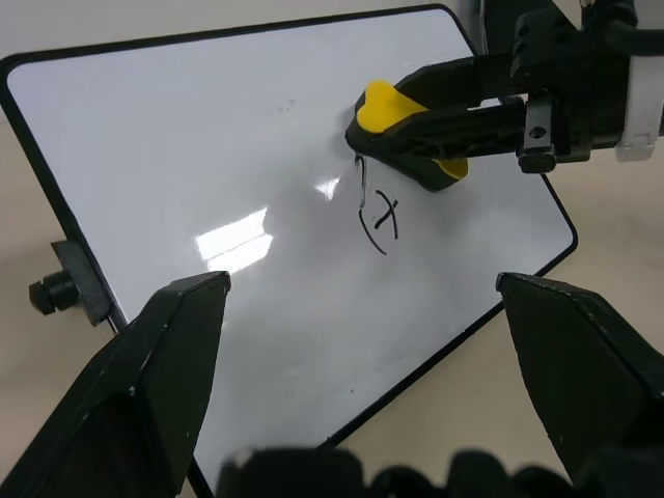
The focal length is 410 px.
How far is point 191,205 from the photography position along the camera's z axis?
0.164 meters

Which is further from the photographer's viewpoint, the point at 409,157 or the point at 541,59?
the point at 409,157

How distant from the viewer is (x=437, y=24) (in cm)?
26.3

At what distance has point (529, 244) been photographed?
9.78 inches

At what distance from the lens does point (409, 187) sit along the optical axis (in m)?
0.215

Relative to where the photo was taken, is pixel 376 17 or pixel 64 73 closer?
pixel 64 73

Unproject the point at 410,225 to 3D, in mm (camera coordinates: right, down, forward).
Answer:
(40, -14, 209)

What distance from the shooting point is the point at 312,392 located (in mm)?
166

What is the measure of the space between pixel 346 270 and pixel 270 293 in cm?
3.7

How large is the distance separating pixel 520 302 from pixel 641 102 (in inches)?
4.09

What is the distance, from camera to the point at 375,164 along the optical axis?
0.209 metres

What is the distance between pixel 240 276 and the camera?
16.6 centimetres

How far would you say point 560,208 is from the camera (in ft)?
0.893

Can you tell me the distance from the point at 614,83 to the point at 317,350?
0.498 ft

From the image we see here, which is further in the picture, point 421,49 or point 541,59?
point 421,49

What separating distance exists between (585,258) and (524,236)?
0.065 m

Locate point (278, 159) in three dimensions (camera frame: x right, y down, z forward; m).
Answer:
(-0.024, -0.043, 0.187)

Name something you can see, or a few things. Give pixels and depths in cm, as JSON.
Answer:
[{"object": "drawings", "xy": [392, 210], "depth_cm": 20.7}, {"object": "eraser", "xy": [391, 110], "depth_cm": 19.5}]
